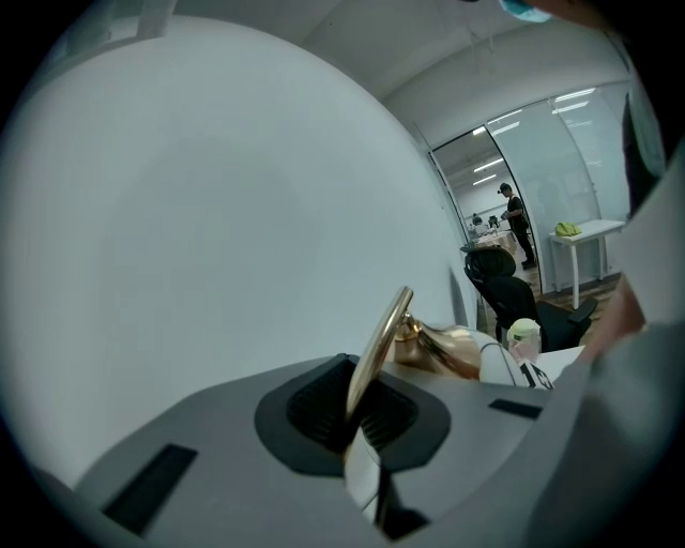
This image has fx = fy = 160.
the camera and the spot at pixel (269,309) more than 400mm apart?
no
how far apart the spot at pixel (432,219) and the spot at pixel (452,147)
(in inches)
~228.7in
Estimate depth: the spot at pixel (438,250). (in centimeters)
~73.5cm
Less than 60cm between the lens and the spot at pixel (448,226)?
no
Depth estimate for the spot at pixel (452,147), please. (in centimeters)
~387.9cm
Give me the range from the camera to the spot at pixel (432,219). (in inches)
~32.8in
